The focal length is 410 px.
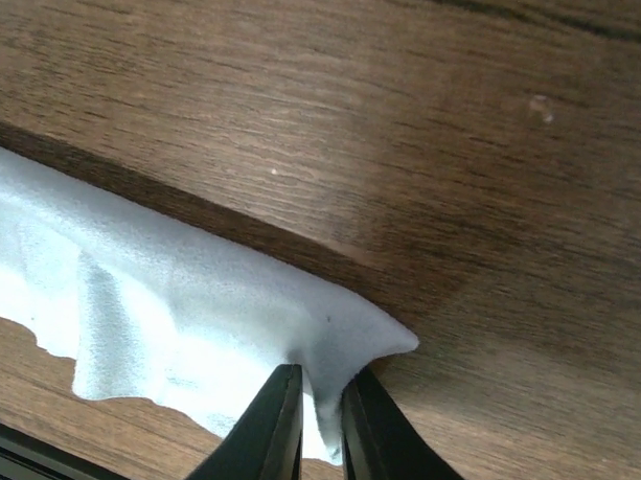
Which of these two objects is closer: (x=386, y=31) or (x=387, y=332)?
(x=386, y=31)

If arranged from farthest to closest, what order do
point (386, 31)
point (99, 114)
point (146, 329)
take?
point (146, 329), point (99, 114), point (386, 31)

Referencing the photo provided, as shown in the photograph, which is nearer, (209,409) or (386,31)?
(386,31)

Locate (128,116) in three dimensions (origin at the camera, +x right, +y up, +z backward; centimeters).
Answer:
(-3.8, 2.4, -7.9)

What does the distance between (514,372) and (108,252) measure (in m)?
0.09

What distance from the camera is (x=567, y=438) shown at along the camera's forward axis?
87 millimetres

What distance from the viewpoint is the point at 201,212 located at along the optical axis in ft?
0.28

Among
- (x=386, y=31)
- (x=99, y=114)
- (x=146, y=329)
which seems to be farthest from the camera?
(x=146, y=329)

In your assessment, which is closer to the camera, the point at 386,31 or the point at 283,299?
the point at 386,31

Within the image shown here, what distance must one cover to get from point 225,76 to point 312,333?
5.2 cm

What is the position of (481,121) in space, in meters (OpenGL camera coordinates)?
(0.024, 0.018, -0.062)

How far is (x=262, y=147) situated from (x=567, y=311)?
0.06 m

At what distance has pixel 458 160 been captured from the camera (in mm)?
66

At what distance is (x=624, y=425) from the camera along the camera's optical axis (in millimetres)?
81

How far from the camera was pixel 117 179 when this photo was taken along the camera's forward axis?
87mm

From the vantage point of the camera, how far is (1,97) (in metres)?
0.09

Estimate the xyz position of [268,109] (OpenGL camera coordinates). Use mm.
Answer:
(-9, 23, -70)

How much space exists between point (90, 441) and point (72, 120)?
13.0 centimetres

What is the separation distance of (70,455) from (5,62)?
15.7cm

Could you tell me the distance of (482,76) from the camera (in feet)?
0.19

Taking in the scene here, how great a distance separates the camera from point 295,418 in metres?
0.08

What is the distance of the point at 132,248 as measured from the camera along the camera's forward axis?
85 mm

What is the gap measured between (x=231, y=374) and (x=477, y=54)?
88mm
